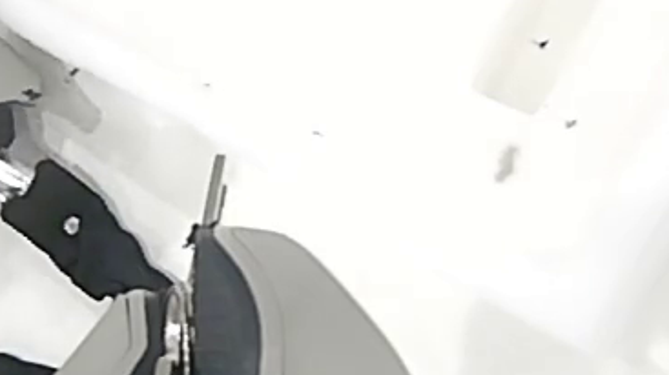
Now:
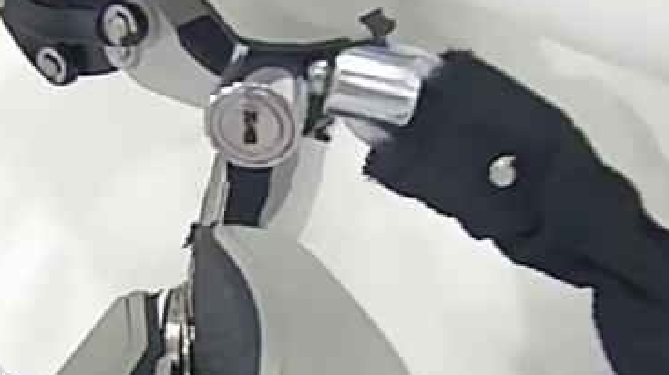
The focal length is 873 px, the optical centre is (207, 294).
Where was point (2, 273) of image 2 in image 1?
out of view
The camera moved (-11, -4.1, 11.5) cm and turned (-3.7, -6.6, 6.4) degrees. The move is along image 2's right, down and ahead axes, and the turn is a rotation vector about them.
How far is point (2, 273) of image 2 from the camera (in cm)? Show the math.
Match in image 1: out of view, so can't triangulate
Estimated depth ≈ 44.0 cm
